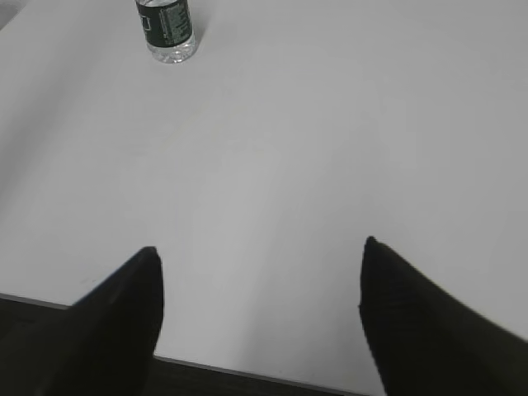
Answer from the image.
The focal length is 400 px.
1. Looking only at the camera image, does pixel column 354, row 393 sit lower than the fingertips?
Yes.
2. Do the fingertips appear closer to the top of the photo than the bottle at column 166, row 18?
No.
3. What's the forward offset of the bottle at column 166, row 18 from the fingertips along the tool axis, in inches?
Looks like 16.1in.
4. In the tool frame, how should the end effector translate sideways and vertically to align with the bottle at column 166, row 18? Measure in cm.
The gripper should go 10.2cm to the left and 5.1cm up.
